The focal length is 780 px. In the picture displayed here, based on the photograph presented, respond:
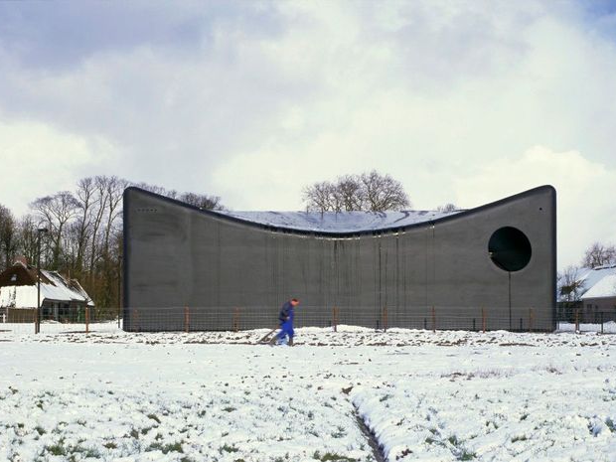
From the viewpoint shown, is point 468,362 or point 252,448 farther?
point 468,362

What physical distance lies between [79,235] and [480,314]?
140 ft

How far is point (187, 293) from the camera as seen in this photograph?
109 ft

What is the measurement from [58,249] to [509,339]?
4802 cm

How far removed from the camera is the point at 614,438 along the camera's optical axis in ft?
25.4

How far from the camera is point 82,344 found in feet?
78.0

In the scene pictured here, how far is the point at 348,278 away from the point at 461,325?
17.2ft

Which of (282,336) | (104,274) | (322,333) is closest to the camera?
(282,336)

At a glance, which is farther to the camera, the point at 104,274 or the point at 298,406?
the point at 104,274

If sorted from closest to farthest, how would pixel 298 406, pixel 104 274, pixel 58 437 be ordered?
1. pixel 58 437
2. pixel 298 406
3. pixel 104 274

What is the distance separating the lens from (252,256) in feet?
110

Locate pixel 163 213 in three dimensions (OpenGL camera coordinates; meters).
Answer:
(-6.20, 0.77, -33.70)

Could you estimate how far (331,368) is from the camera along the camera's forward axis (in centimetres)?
1620

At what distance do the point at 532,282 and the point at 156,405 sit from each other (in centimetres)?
2644

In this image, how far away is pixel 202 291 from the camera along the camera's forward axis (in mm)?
33279

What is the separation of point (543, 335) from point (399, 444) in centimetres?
2161

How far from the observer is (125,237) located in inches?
1325

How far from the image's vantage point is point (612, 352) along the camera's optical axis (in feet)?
63.9

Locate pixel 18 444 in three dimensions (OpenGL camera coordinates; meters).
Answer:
(-2.94, -2.17, -7.98)

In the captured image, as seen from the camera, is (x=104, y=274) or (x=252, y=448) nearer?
(x=252, y=448)

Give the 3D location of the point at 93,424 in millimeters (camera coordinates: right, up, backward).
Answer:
(-2457, -2224, -9016)

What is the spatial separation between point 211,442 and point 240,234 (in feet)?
82.6

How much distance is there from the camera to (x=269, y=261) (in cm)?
3357
